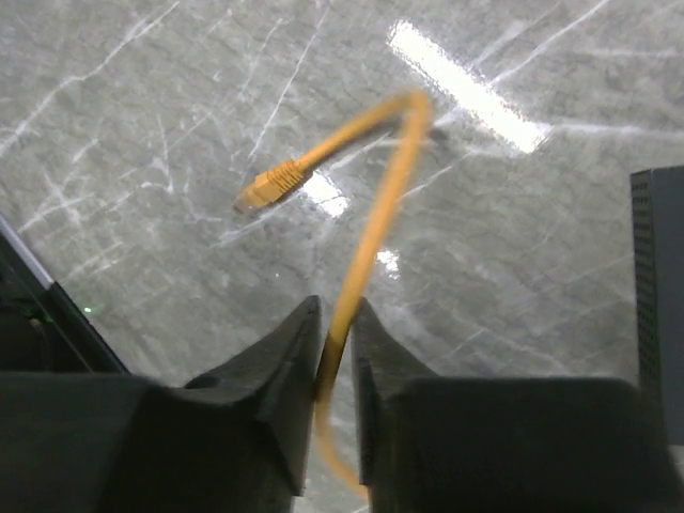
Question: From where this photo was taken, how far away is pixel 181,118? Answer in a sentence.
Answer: Looking through the camera, pixel 181,118 is about 23.8cm away.

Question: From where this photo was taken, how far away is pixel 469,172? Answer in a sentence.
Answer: Looking through the camera, pixel 469,172 is about 18.7cm away.

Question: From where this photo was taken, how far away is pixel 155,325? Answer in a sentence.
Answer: Looking through the camera, pixel 155,325 is about 26.4cm away.

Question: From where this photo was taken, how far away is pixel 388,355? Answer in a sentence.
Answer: Looking through the camera, pixel 388,355 is about 9.2cm away.

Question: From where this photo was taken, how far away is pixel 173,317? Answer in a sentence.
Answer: Looking through the camera, pixel 173,317 is about 25.8cm away.

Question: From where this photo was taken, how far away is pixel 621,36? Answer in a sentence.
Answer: Looking through the camera, pixel 621,36 is about 16.1cm away.

